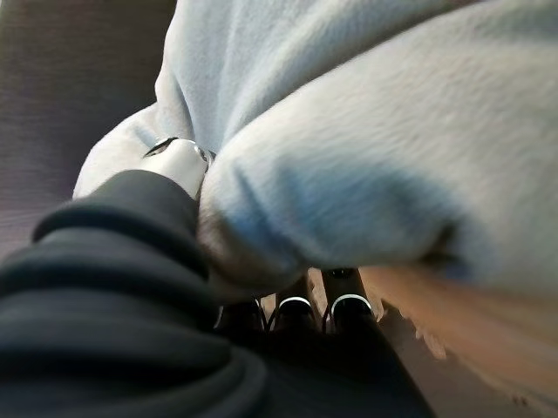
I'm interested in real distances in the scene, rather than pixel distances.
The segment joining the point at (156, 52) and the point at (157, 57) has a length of ten millimetres.
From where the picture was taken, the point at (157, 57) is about six hundred two millimetres away.
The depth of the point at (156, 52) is five hundred ninety-four millimetres.
